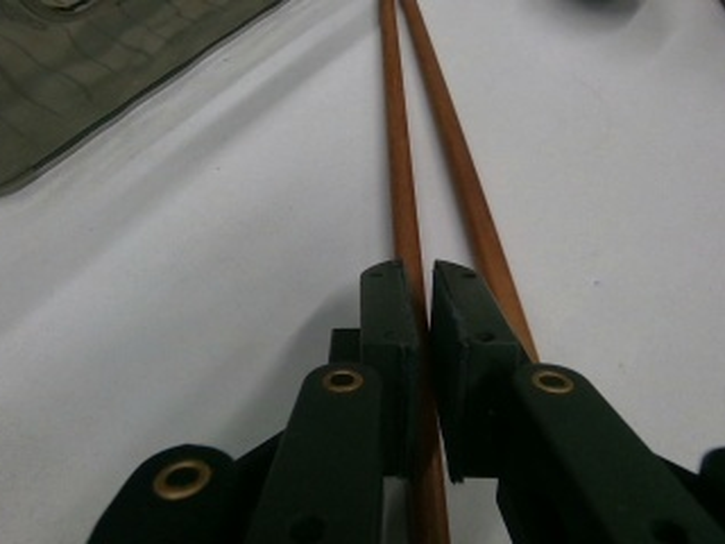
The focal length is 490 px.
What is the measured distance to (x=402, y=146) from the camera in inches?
5.46

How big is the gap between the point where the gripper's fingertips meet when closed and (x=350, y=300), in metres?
0.02

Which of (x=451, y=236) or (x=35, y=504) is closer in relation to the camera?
(x=35, y=504)

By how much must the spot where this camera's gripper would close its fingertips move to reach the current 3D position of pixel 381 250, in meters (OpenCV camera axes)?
(-0.007, -0.013, 0.012)

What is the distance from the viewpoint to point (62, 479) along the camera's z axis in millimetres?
98

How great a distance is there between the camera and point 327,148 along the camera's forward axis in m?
0.14

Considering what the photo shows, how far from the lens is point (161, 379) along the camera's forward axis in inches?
4.24

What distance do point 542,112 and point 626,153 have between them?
0.03 meters

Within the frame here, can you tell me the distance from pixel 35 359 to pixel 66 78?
66mm

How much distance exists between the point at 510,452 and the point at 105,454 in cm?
8.0

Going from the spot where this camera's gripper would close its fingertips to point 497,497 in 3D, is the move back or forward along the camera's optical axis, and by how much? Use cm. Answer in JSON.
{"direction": "back", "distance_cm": 3.7}

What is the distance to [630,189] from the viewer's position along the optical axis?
13.9cm

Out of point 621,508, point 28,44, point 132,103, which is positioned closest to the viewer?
point 621,508

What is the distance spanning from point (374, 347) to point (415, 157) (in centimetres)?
7.9

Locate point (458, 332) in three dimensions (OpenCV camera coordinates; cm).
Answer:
(1.5, 1.0, 7.9)

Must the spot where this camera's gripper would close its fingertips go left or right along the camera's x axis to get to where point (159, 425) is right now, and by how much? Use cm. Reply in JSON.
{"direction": "left", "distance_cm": 5.5}

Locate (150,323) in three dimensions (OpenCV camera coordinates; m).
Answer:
(-0.048, 0.012, 0.113)

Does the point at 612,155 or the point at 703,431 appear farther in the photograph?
the point at 612,155

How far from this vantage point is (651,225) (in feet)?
0.44

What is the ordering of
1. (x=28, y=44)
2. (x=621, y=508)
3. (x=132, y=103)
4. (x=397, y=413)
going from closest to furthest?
(x=621, y=508) < (x=397, y=413) < (x=28, y=44) < (x=132, y=103)

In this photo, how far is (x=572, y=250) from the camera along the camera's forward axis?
12.8 cm

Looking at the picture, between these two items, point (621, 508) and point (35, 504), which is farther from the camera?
point (35, 504)

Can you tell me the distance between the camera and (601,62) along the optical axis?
163 millimetres

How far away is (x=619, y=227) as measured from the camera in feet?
0.43

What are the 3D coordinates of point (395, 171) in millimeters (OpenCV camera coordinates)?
(9, -28, 135)

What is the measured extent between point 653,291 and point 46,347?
14.6 cm
